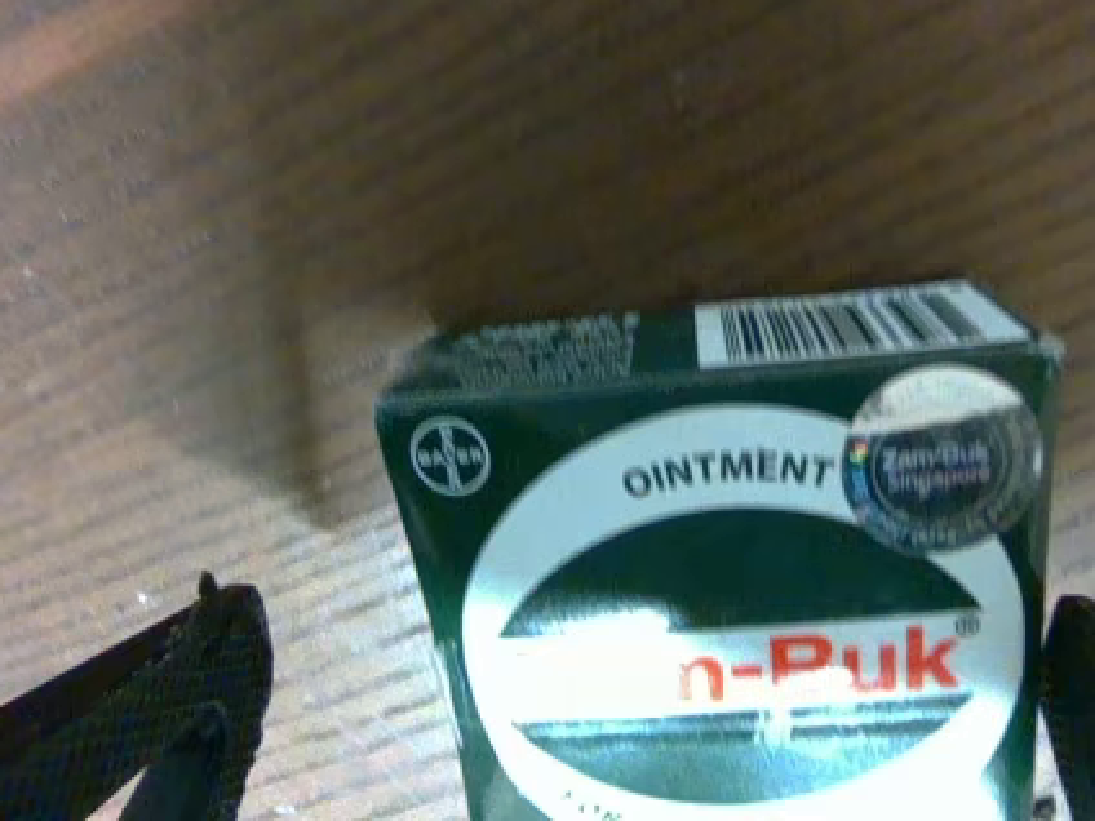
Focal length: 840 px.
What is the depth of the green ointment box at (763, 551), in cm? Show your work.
True size: about 6.0 cm
Endpoints: (414, 551), (1044, 551)
Apparent size = 1044 - 414 = 630 px
Depth = focal length * true size / apparent size = 840 * 6.0 / 630 = 8.0 cm
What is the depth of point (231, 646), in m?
0.086
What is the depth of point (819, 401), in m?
0.075
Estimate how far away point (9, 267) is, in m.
0.100
